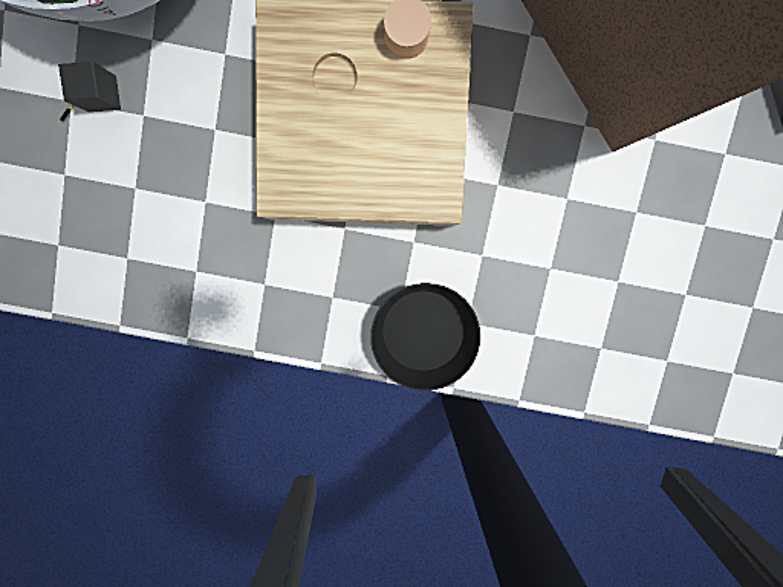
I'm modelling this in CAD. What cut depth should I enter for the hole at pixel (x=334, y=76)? 0.2 inches
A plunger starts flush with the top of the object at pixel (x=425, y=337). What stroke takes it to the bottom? 1.0 inches
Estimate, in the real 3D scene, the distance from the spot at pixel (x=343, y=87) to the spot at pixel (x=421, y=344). 8.4 inches
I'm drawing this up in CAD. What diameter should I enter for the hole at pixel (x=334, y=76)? 1.3 inches
